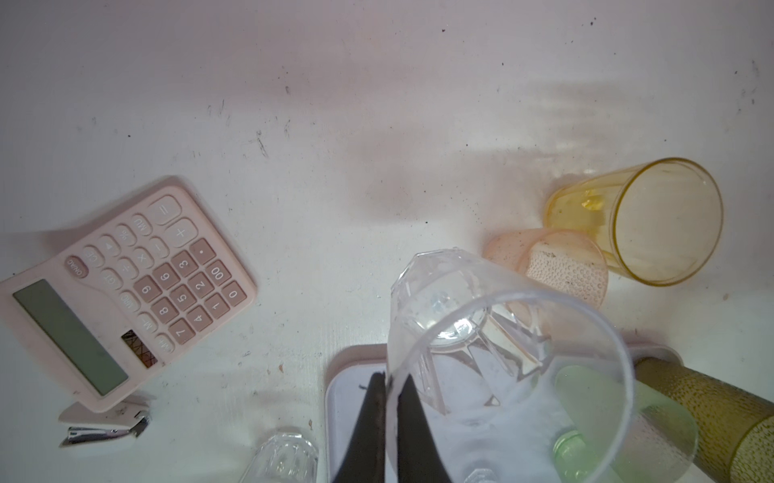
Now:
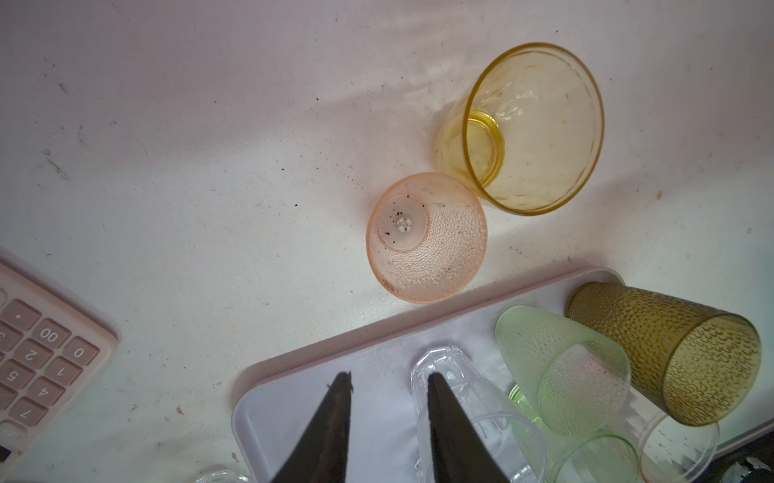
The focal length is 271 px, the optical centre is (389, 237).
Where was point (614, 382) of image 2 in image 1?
[674, 451]
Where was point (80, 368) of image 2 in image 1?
[228, 307]
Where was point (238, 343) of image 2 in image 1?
[346, 323]
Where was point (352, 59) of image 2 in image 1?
[502, 122]
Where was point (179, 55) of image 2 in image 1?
[376, 87]
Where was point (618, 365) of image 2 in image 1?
[684, 436]
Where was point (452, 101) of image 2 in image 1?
[569, 173]
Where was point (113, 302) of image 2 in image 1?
[263, 261]
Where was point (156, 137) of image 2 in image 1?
[339, 142]
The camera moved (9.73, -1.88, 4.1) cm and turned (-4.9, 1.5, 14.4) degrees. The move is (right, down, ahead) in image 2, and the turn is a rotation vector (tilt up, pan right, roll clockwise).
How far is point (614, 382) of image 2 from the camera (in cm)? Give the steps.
In image 1: (674, 451)
Lens distortion: small, but non-square pixels can throw off triangulation
Estimated depth: about 20.2 cm
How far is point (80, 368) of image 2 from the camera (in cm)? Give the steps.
In image 1: (228, 307)
Lens distortion: small
Without the rotation = (228, 307) rotated by (4.9, -1.5, -14.4) degrees = (242, 322)
Parallax in x = 242 - 80 = 162 px
Pixels from centre = 242 - 389 = -147 px
Depth = (focal length * move right - pixels from centre * move ahead) / parallax = (271 * 9.73 - (-147) * 4.1) / 162 = (2636.83 - (-602.7)) / 162 = 3239.53 / 162 = 20.0 cm
